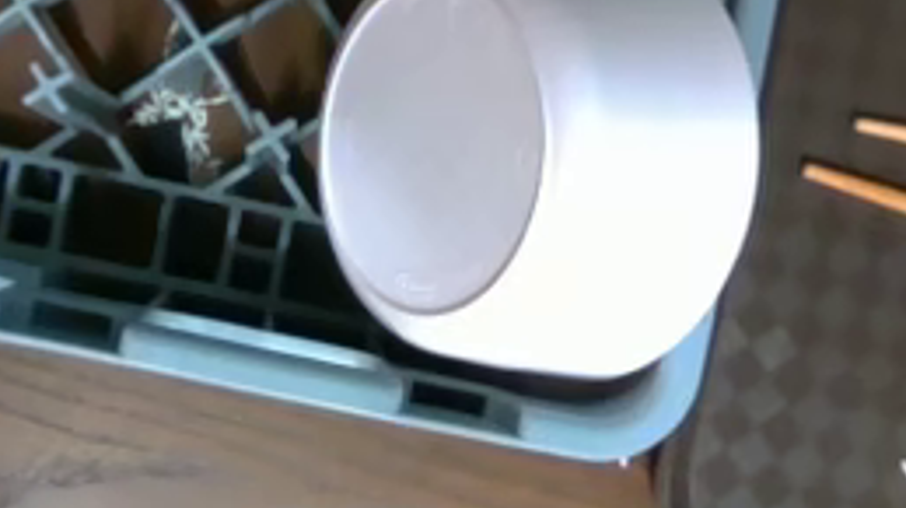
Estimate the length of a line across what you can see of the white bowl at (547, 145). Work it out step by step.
Actual size ≈ 10.6 cm
Edge pixels: (320, 150), (757, 150)
Size in pixels = 757 - 320 = 437 px
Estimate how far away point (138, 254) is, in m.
0.341
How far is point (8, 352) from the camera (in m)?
0.354
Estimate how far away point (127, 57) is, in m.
0.349
